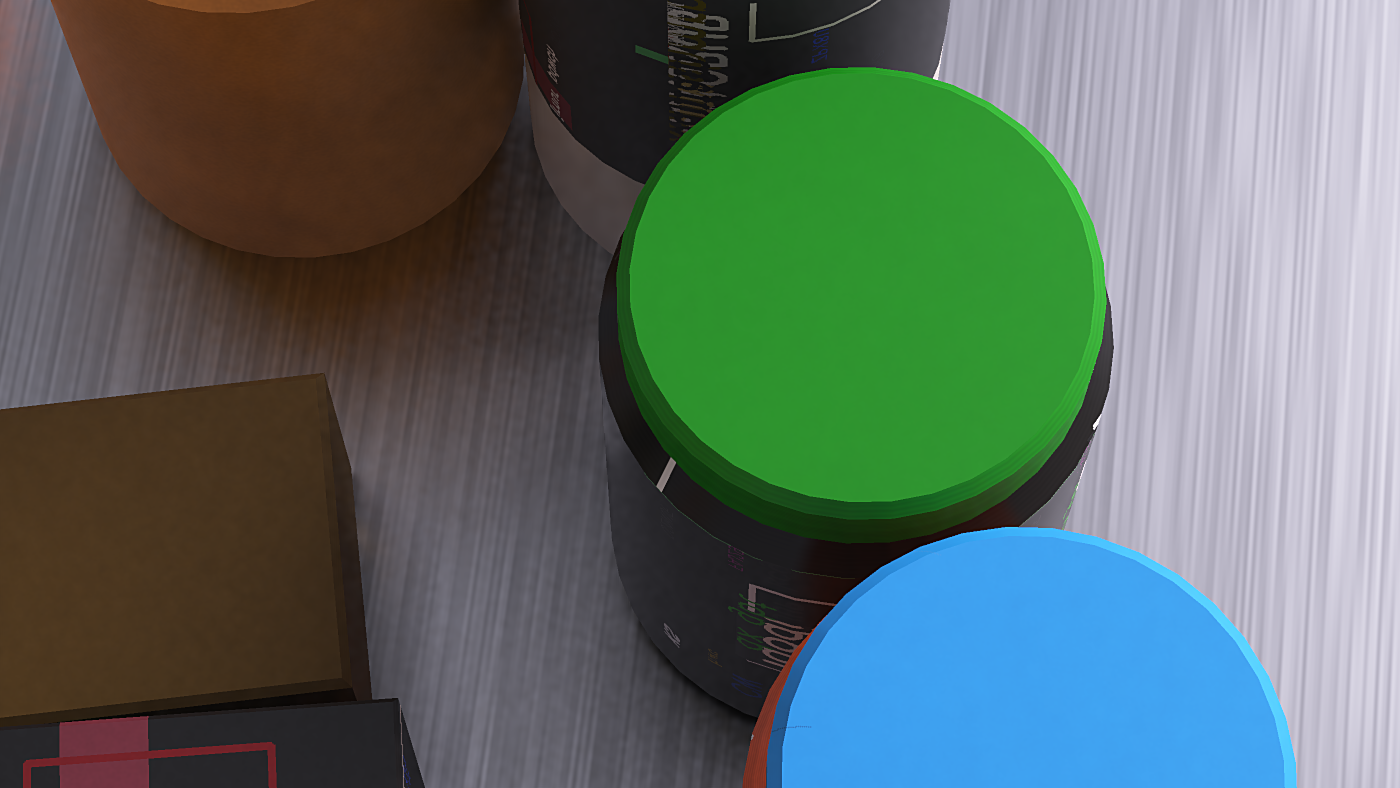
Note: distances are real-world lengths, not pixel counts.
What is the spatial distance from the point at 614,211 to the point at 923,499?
0.14 metres

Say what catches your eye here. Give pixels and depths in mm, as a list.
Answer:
- jar [838, 357]: 499 mm

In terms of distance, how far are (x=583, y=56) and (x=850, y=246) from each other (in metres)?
0.07

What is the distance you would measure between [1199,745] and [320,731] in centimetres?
14.0

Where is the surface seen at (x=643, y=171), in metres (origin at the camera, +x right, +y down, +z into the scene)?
(-0.010, -0.039, 0.585)

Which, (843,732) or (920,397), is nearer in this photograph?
(843,732)

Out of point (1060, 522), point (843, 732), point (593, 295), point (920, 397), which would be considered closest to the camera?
point (843, 732)

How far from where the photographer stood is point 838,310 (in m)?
0.50

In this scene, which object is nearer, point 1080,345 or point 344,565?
point 1080,345

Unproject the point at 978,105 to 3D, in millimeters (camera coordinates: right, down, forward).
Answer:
(42, -44, 514)

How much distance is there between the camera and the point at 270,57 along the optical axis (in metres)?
0.55

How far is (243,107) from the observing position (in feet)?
1.87

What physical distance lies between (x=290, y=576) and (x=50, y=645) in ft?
0.13

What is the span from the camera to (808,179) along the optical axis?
0.51 meters

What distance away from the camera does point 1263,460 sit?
615 mm

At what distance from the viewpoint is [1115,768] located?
1.520 feet

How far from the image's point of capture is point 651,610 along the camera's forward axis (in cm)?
57.9

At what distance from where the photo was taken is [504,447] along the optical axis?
0.61 meters
